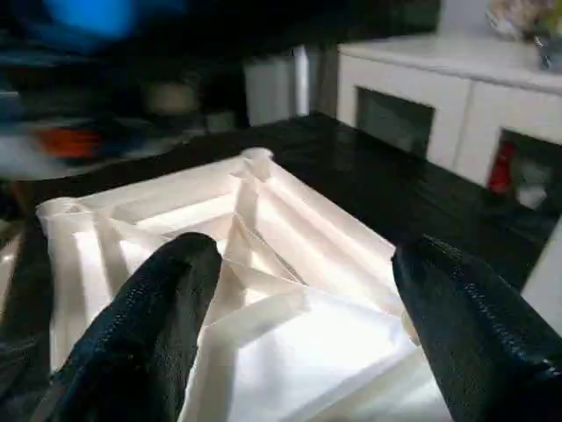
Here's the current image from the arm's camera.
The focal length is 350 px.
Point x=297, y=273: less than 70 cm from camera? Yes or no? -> yes
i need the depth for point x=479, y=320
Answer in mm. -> 68 mm
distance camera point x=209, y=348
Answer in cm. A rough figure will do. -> 33 cm
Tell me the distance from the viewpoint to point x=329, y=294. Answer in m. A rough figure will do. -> 0.39 m
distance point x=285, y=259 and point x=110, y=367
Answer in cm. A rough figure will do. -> 38 cm
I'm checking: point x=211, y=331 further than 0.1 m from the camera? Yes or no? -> yes
